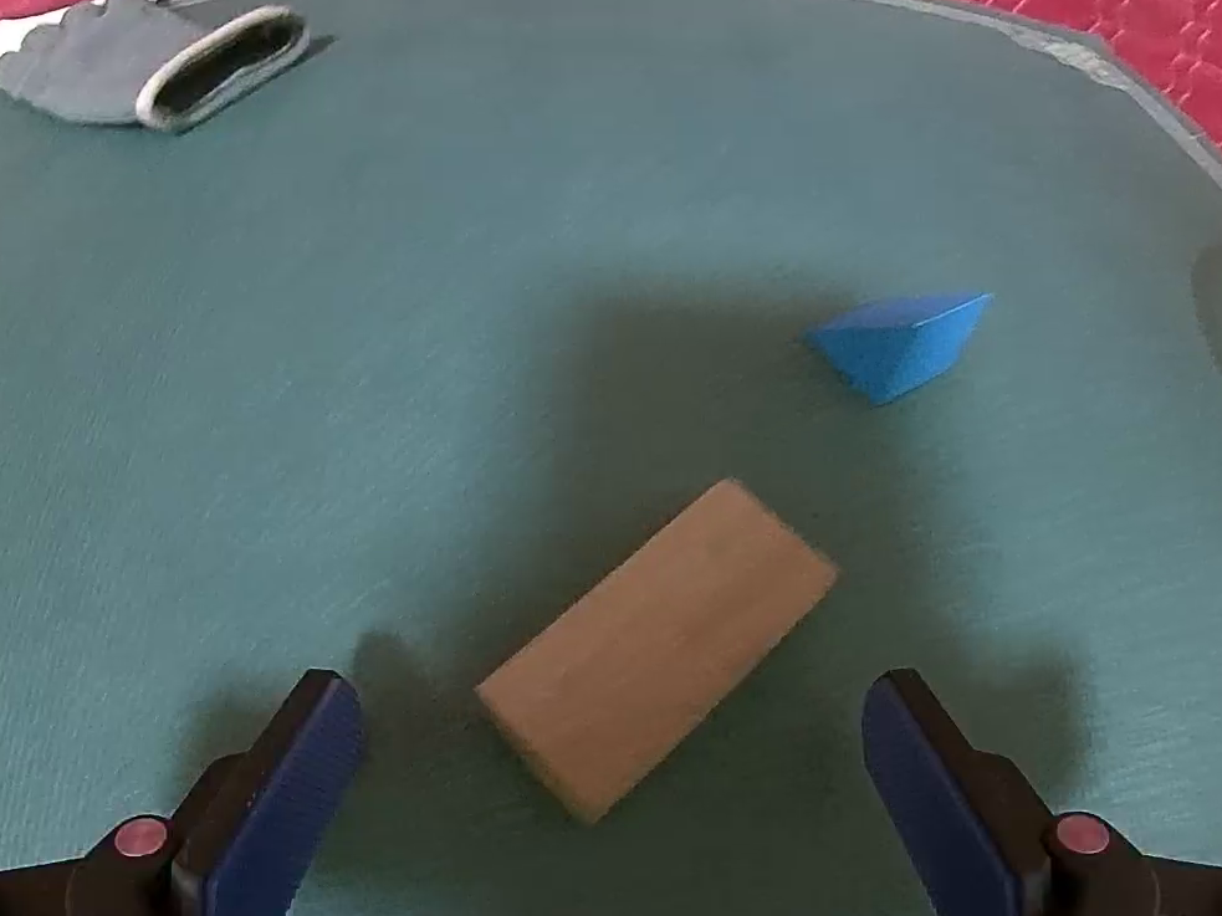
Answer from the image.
Would a person carrying the blue wedge over to the wooden block seen at (x=658, y=644) have to move it toward the right or the left side of the photo?
Answer:
Left.
Is the wooden block seen at (x=658, y=644) too wide to grasp if the fingers open to 5 cm? Answer yes or no.
Answer:
No.
The direction from the blue wedge to the wooden block seen at (x=658, y=644) in the image: down or up?
Answer:
Down.
